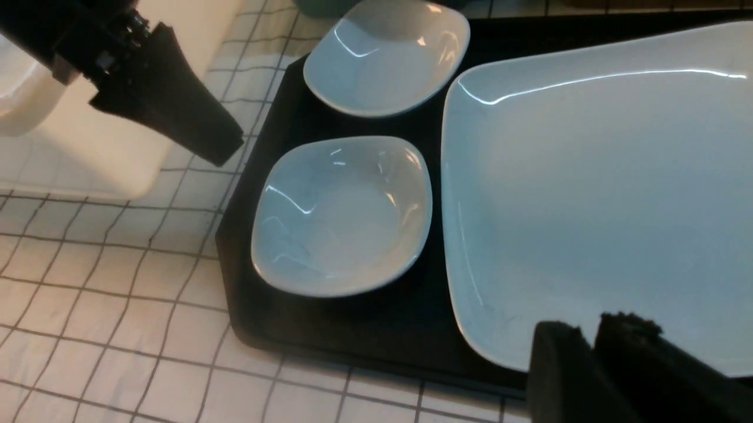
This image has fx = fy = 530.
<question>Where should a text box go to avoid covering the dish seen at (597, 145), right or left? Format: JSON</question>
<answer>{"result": "left"}</answer>
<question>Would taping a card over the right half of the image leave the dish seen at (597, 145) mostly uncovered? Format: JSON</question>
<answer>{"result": "no"}</answer>
